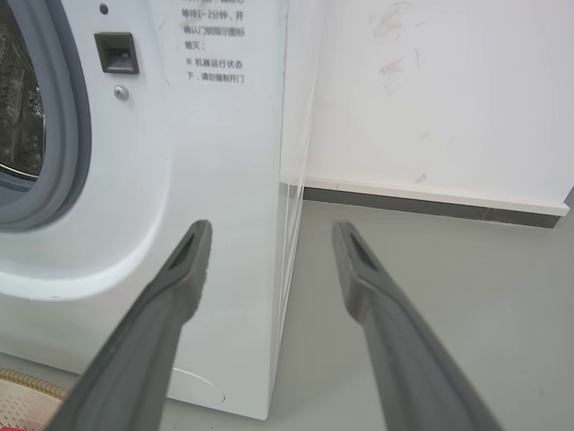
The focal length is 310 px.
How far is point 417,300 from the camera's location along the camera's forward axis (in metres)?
0.652

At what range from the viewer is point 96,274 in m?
0.294

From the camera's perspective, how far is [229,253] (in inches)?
8.94

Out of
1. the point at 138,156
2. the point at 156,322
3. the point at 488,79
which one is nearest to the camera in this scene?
the point at 156,322

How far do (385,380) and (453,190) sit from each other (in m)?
0.877

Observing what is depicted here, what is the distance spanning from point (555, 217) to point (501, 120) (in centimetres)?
33.6

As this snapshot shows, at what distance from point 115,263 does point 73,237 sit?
4.8cm

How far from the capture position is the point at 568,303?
0.663 meters

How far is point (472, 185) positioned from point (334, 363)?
1.953 ft

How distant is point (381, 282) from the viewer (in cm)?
8.5

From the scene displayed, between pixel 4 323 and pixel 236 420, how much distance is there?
13.96 inches

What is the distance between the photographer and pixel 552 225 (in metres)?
0.852

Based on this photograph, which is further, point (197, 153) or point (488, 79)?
point (488, 79)

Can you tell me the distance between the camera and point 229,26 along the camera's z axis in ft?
0.447

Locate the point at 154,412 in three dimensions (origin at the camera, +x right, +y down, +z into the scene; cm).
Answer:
(-2.8, 4.1, 6.1)

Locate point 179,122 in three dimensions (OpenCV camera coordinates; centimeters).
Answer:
(-6.1, -5.3, 16.8)

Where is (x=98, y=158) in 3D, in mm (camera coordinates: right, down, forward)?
(-141, -43, 217)

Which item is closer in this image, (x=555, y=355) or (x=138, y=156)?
(x=138, y=156)

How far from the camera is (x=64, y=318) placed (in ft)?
1.099

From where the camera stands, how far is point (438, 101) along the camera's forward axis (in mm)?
719

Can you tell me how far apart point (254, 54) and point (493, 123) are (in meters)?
0.779

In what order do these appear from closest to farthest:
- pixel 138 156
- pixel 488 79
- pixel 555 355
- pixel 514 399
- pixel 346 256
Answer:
pixel 346 256, pixel 138 156, pixel 514 399, pixel 555 355, pixel 488 79

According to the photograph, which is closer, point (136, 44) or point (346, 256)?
point (346, 256)
